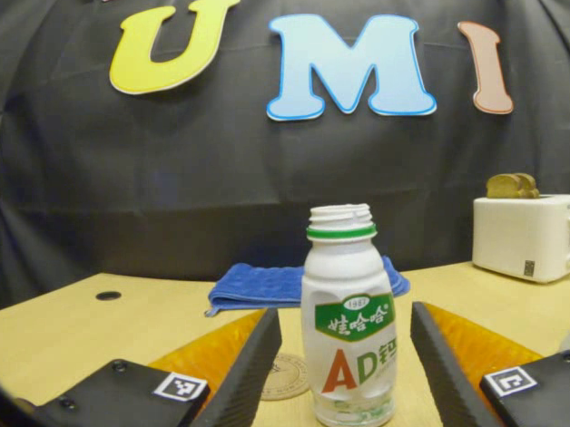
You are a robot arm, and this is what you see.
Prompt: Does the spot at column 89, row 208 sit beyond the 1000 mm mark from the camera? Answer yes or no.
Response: No

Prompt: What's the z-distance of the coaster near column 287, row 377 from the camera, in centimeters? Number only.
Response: 28.3

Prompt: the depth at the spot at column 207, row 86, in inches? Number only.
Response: 24.3

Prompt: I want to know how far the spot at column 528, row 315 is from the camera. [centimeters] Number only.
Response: 28.2

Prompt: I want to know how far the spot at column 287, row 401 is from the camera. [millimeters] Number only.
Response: 243

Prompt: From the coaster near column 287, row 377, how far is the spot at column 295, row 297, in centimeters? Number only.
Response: 20.3

